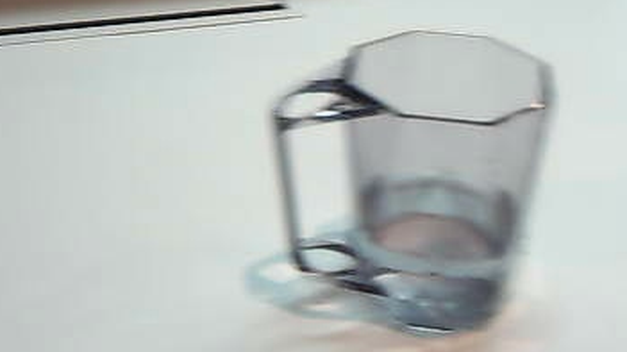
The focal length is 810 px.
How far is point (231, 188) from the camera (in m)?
0.413
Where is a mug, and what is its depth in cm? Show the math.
Pixel: (424, 265)
Edge pixels: (366, 292), (432, 32)
Span in pixels = √((432 - 366)² + (292 - 32)²) = 268 px
Real span ≈ 10.9 cm
Distance = focal length · real span / span in pixels = 810 · 10.9 / 268 = 32.9 cm
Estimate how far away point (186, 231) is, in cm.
38.1
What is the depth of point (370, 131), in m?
0.284
